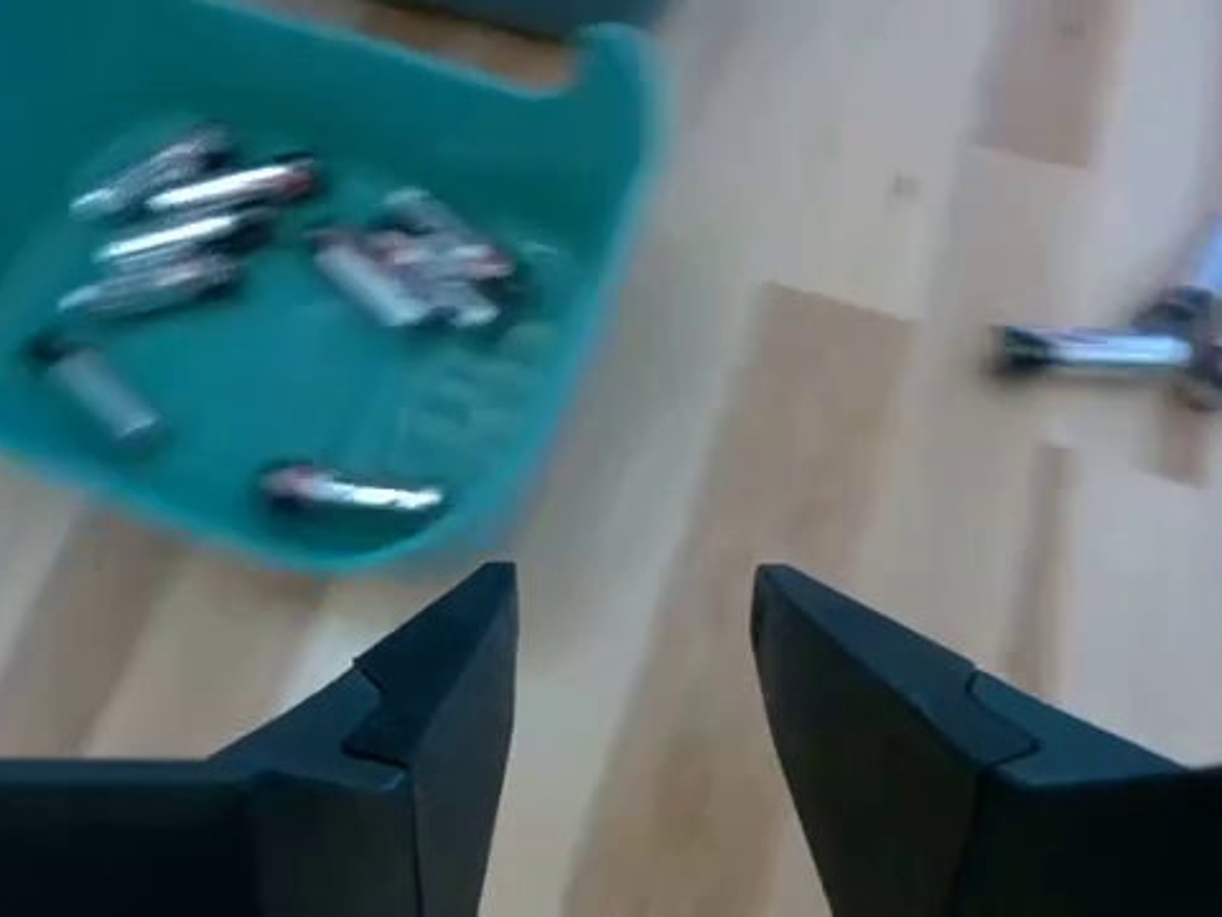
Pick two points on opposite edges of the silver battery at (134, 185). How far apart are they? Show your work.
Actual size ≈ 5.6 cm
Endpoints: (78, 217), (227, 135)
Size in pixels = √((227 - 78)² + (217 - 135)²) = 170 px
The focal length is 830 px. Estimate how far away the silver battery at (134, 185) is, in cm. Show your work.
Distance = focal length × actual size / size in pixels = 830 × 5.6 / 170 = 27.3 cm
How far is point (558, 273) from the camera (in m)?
0.260
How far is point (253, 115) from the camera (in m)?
0.276
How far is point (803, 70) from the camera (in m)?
0.286
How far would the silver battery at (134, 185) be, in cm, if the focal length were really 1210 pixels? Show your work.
Distance = focal length × actual size / size in pixels = 1210 × 5.6 / 170 = 39.9 cm
